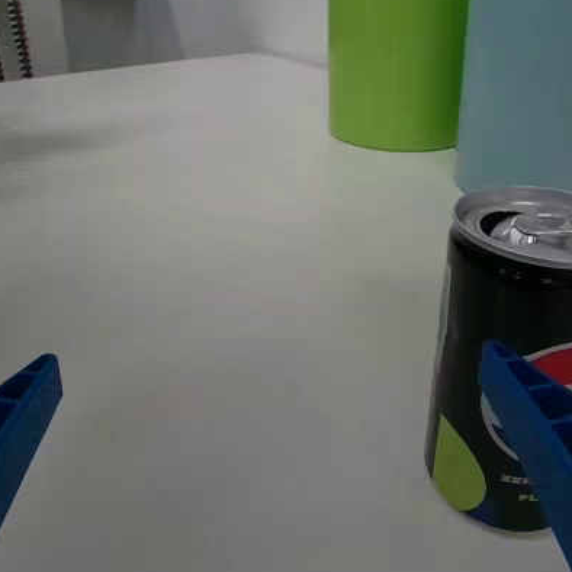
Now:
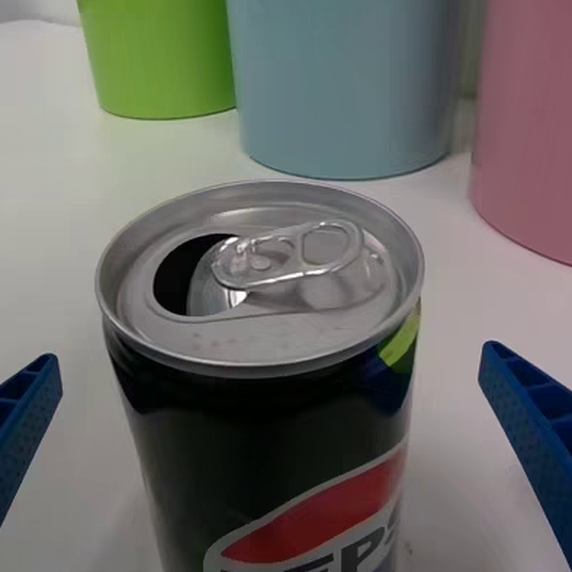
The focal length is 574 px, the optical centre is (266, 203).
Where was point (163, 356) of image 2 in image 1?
[503, 252]
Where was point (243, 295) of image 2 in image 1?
[532, 238]
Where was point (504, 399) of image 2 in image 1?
out of view
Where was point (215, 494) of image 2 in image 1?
[510, 335]
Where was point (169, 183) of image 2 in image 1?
[393, 201]
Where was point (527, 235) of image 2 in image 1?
out of view
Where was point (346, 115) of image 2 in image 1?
[558, 164]
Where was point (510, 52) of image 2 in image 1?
out of view
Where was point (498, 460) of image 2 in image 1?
out of view
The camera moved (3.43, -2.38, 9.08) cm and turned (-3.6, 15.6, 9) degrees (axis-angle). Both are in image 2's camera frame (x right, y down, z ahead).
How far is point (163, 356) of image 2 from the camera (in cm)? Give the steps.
In image 1: (503, 252)
Lens distortion: small
With the camera's turn undone = (503, 252) rotated by (3.6, -15.6, -9) degrees = (337, 190)
Shift in x = 337 − 163 = 174 px
Pixels from centre = 337 − 266 = 71 px
Depth = (focal length × move right − pixels from centre × move ahead) / shift = (574 × 3.43 − 71 × 9.08) / 174 = (1968.82 − 644.68) / 174 = 1324.14 / 174 = 7.6 cm
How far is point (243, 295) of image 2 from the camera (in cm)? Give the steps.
In image 1: (532, 238)
Lens distortion: small
With the camera's turn undone = (532, 238) rotated by (3.6, -15.6, -9) degrees = (359, 173)
Shift in y = 173 − 295 = -122 px
Pixels from centre = 173 − 203 = -30 px
Depth = (focal length × move down − pixels from centre × move ahead) / shift = (574 × (-2.38) − (-30) × 9.08) / (-122) = (-1366.12 − (-272.4)) / (-122) = -1093.72 / (-122) = 9.0 cm
